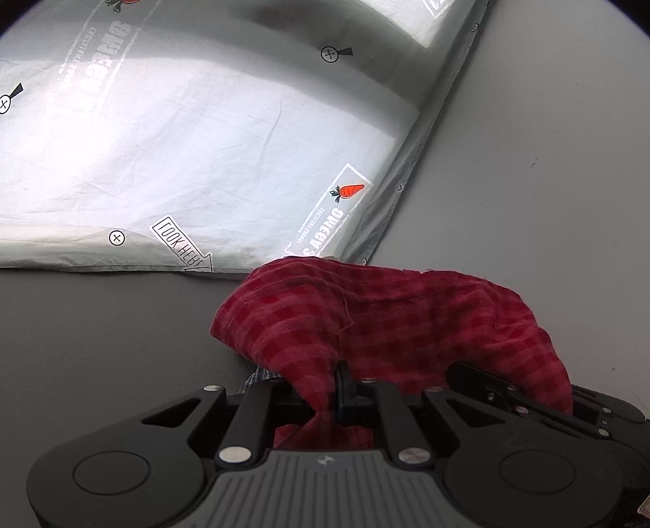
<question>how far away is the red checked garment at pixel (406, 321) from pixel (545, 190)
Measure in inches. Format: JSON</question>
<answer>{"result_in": 14.5}</answer>
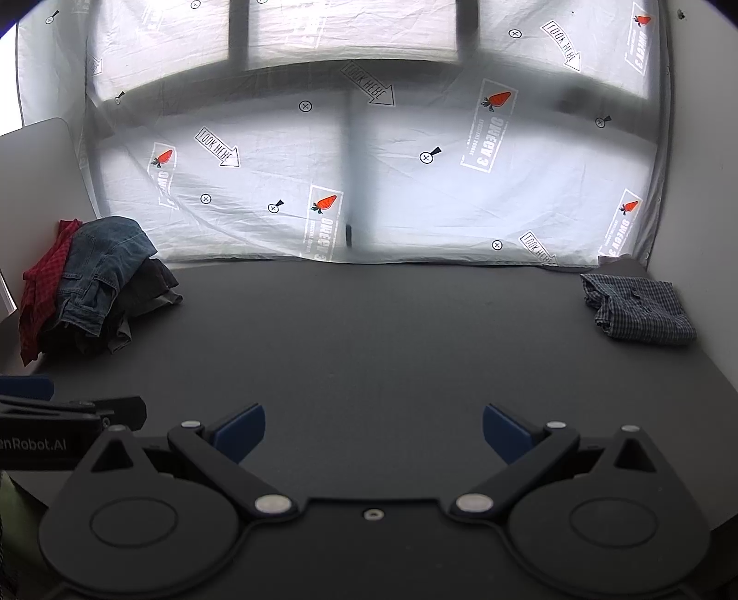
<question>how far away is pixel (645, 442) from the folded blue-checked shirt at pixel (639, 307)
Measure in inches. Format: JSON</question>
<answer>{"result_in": 30.8}</answer>
